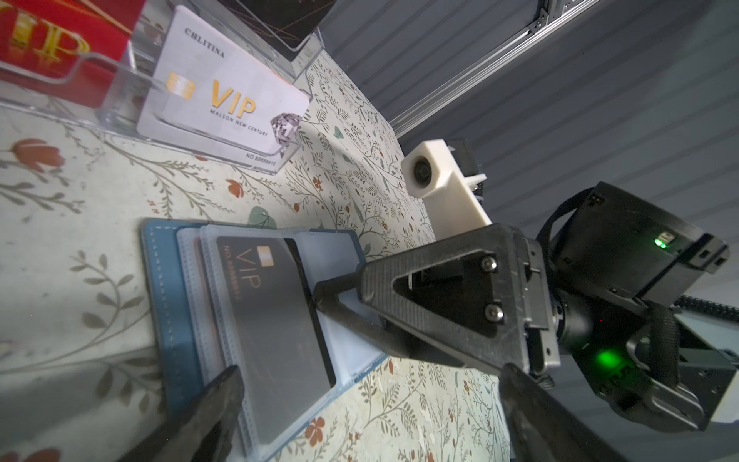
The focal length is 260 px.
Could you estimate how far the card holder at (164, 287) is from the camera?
The card holder at (164, 287) sits about 0.102 metres away.
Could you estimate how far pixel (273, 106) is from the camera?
Pixel (273, 106) sits about 0.164 metres away.
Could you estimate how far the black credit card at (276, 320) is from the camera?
The black credit card at (276, 320) sits about 0.131 metres away.
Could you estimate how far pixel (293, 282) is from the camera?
Pixel (293, 282) sits about 0.151 metres away.
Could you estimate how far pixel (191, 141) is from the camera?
Pixel (191, 141) sits about 0.140 metres away.
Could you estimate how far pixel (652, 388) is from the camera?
Pixel (652, 388) sits about 0.167 metres away.
